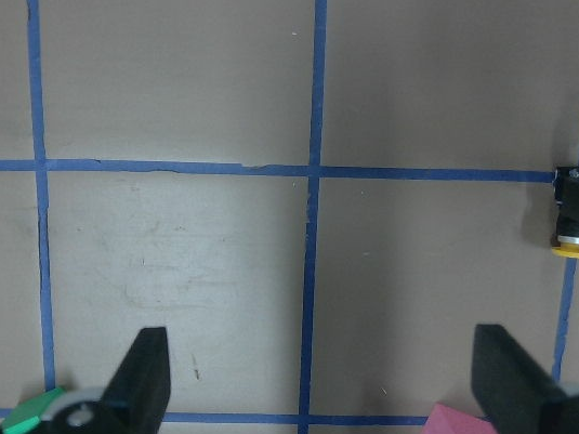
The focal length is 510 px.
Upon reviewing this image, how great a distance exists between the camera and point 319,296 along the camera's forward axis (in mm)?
467

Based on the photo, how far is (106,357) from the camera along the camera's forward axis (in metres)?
0.472

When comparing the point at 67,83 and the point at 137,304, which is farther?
the point at 137,304

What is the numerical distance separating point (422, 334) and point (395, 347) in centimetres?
2.8

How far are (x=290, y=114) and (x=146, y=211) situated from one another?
15.4 centimetres

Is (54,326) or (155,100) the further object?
(54,326)

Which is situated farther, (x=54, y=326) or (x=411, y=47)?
(x=54, y=326)

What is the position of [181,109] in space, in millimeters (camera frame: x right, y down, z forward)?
(-93, -92, 434)

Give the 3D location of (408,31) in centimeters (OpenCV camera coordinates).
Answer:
(10.1, -15.7, 42.8)

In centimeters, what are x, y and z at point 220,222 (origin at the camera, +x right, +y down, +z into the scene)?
(-6.2, 0.5, 45.2)

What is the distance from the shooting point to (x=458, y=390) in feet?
1.595

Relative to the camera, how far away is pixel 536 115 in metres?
0.443

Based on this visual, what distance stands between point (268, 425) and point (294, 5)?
38.4 centimetres

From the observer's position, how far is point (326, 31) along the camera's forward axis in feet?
1.398

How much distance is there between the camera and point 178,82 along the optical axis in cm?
43.0

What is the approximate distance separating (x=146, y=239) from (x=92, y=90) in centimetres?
13.7

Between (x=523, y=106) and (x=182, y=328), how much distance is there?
0.363m

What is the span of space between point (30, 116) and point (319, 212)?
26.4 centimetres

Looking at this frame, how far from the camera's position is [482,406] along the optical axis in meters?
0.139

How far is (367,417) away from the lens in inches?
19.25

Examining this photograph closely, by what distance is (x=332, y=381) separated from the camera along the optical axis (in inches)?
18.96
